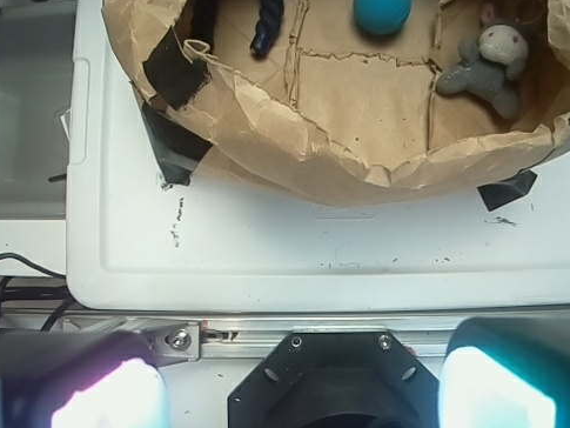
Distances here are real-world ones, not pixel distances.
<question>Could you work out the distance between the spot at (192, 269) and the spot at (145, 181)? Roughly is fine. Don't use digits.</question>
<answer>Seven centimetres</answer>
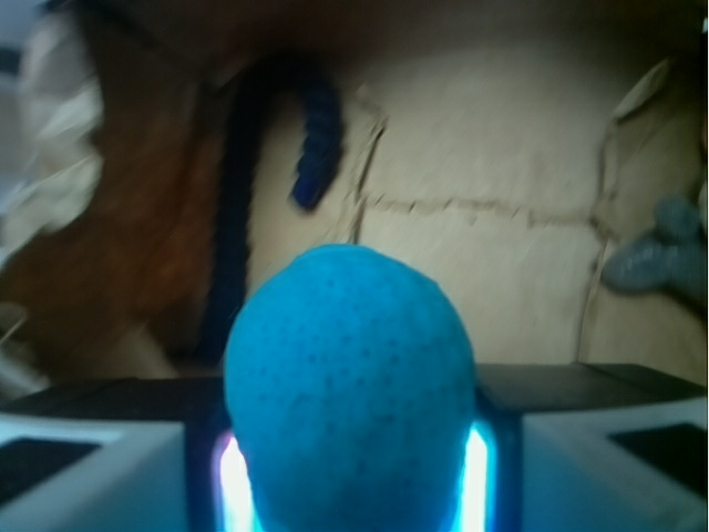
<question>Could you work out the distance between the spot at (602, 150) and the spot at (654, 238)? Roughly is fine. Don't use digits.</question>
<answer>Four centimetres</answer>
